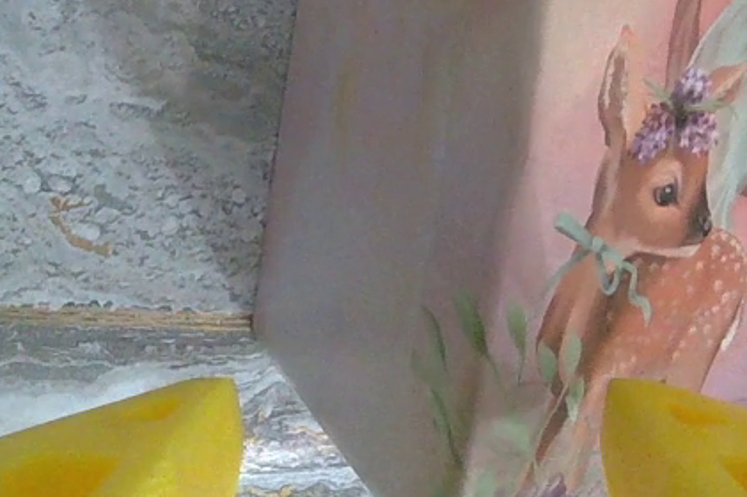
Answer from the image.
According to the wrist camera, the pink flower-painted box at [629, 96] sits relative to the claw's center line at 39 millimetres up.
Looking down the gripper's axis, the fingertips are behind the pink flower-painted box by 19 millimetres.
To center on the pink flower-painted box, the arm must translate right.
